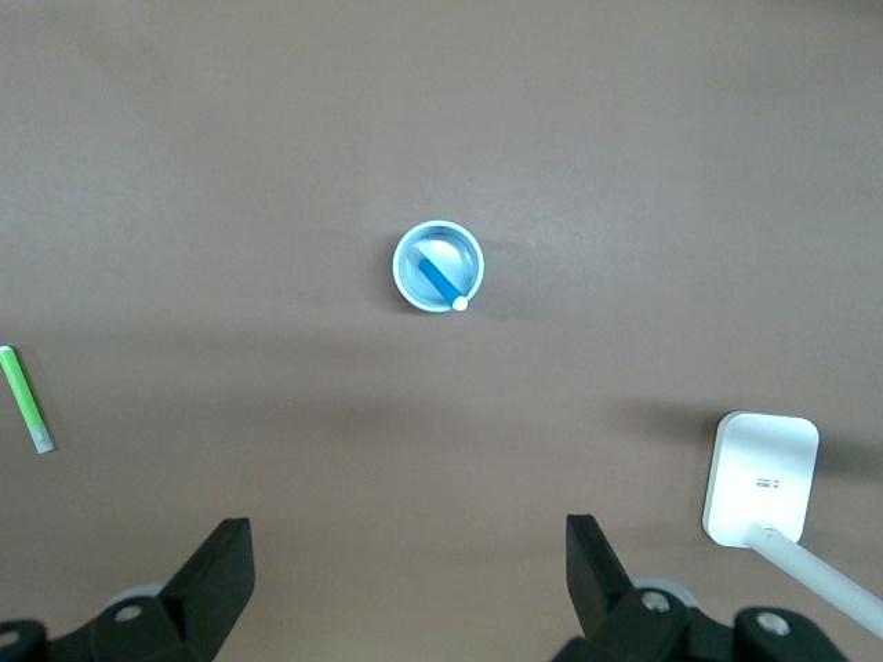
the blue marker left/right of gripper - right
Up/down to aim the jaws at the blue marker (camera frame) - up
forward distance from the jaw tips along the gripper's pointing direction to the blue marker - 37.0 cm
